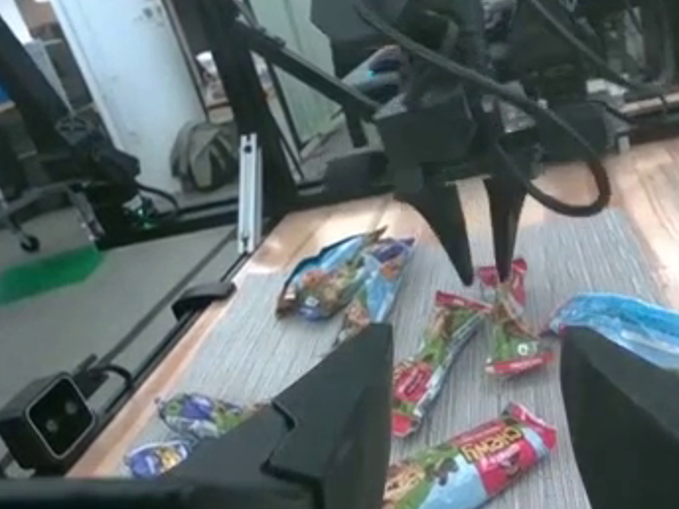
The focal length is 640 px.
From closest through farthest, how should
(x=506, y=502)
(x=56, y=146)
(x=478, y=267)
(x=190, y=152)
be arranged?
1. (x=506, y=502)
2. (x=478, y=267)
3. (x=56, y=146)
4. (x=190, y=152)

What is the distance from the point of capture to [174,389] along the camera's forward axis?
49.3cm

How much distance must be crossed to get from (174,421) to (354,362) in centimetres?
35.0

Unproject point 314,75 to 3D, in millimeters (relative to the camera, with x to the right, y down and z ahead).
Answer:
(-27, -207, 745)

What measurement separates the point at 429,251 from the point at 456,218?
171mm

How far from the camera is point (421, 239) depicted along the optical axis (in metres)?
0.615

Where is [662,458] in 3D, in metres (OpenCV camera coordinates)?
(0.036, 0.023, 0.067)

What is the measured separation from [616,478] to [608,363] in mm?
15

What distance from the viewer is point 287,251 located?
70.9cm

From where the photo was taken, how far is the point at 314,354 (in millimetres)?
473

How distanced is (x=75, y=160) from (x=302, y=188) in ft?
0.915

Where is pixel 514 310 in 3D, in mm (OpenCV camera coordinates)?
(115, 37, 412)

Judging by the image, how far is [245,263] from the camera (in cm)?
70.9

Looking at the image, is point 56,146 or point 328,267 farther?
point 56,146

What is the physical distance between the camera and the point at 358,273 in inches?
21.02

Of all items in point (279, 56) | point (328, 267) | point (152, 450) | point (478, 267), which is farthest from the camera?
point (279, 56)

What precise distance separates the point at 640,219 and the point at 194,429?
379mm

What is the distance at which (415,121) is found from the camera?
346 mm

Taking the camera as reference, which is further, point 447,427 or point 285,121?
point 285,121

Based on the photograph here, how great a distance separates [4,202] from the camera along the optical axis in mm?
3981

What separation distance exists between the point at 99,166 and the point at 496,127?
61.8cm

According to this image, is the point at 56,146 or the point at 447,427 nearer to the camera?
the point at 447,427

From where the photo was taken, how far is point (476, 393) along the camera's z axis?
0.373 m
